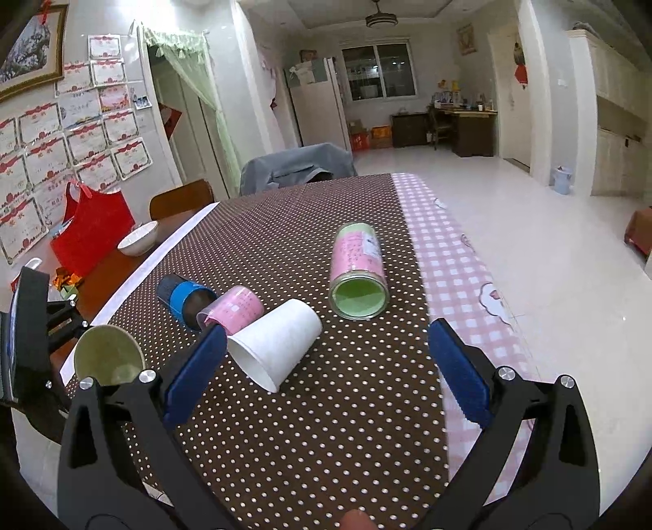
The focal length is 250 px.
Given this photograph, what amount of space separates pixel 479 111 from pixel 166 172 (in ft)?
13.002

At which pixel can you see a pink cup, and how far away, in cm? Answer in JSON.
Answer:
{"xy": [234, 312], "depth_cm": 27.4}

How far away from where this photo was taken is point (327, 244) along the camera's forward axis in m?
0.458

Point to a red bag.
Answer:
(92, 232)

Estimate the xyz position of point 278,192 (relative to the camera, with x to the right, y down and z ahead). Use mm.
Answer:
(-156, -188, 780)

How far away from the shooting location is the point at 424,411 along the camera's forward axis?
0.587ft

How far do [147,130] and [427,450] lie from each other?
1861 mm

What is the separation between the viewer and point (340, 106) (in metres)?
3.301

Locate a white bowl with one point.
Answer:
(139, 239)

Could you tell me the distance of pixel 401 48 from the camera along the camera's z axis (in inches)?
137.53

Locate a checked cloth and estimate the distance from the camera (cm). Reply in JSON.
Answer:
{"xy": [448, 261], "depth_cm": 34.7}

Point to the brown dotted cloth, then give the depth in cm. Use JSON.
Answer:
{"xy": [326, 428], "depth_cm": 18.9}

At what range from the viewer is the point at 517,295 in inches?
41.36

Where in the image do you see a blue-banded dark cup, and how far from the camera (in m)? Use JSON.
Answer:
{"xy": [183, 302], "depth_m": 0.288}

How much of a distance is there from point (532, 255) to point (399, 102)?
4068 mm

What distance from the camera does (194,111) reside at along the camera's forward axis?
1930 millimetres

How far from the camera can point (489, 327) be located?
23.5 centimetres

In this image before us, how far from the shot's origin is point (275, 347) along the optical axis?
21.6 cm

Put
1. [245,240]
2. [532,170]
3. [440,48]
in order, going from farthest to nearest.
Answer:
[440,48] → [532,170] → [245,240]

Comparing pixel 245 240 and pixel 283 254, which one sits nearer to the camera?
pixel 283 254

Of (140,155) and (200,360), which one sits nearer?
(200,360)

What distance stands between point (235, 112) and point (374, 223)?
225.9cm

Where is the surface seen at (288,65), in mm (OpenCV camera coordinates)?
(-613, -2936, 3163)
